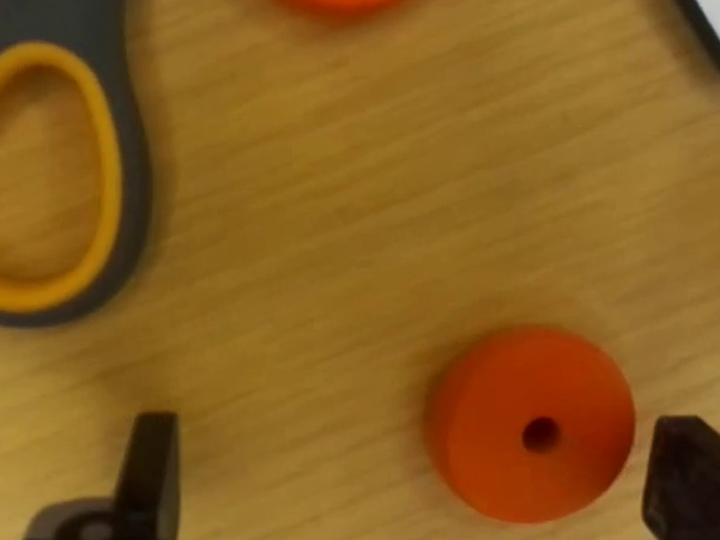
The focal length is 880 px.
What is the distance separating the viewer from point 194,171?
0.15m

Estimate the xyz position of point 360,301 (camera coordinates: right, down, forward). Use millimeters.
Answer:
(0, 6, 156)

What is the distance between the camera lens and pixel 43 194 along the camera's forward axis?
0.14 metres

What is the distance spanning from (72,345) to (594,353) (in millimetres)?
90

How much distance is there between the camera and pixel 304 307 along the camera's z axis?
15.4 centimetres

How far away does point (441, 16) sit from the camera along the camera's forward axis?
14.8 centimetres

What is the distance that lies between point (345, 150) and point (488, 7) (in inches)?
1.26

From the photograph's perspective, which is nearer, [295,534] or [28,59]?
[28,59]

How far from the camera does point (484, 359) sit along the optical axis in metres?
0.15

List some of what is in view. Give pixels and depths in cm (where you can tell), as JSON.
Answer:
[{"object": "worktop", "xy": [295, 272], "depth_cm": 15.3}, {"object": "orange ring", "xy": [506, 413]}]

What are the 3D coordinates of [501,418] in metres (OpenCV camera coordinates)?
(0.024, 0.026, 0.154)

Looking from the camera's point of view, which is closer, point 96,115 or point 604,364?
point 96,115

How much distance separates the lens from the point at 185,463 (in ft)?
0.51

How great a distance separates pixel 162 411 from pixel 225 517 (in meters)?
0.03

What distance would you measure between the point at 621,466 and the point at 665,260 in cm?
3.8

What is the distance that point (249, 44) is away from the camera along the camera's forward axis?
14.3cm

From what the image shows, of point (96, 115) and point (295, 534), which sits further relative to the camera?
point (295, 534)

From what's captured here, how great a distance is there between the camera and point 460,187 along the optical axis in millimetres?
155
